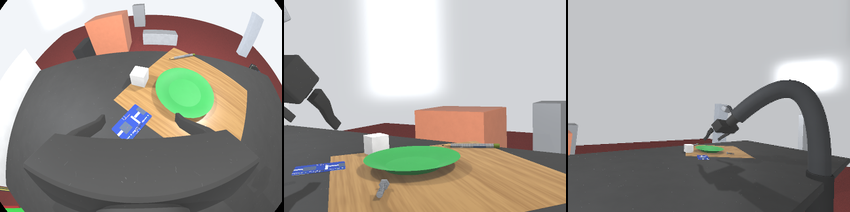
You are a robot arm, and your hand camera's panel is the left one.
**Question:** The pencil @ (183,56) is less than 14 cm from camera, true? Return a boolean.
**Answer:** False

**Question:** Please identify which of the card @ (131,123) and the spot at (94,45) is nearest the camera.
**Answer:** Pretty sure it's the card @ (131,123).

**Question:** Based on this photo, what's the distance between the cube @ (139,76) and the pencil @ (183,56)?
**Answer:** Straight line: 21.4 cm.

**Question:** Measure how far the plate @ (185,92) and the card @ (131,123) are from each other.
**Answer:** Straight line: 16.2 cm.

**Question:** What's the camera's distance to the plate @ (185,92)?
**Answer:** About 26.9 cm from the camera.

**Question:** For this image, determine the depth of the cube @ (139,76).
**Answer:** I'd estimate 25.9 cm.

